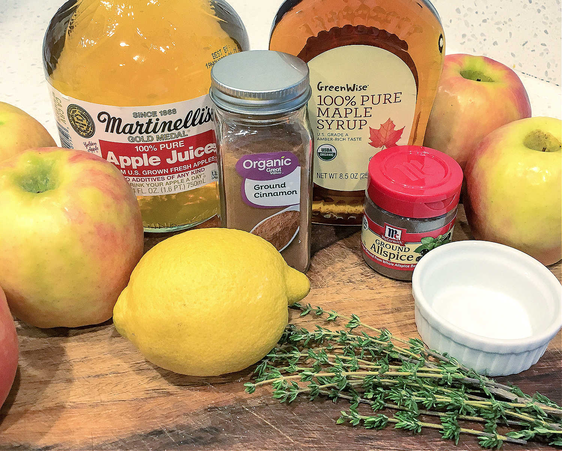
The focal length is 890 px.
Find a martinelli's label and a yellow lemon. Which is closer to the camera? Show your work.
Martinelli's label: pixel (144, 140), depth ≈ 44.8 cm
Yellow lemon: pixel (208, 301), depth ≈ 38.3 cm
Depths: 38.3 < 44.8
Answer: yellow lemon
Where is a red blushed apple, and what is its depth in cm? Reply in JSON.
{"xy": [473, 104], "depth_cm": 49.5}
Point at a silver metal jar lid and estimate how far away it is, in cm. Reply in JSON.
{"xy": [260, 82], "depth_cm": 40.7}
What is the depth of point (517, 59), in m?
0.654
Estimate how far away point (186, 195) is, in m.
0.486
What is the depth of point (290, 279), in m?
0.411
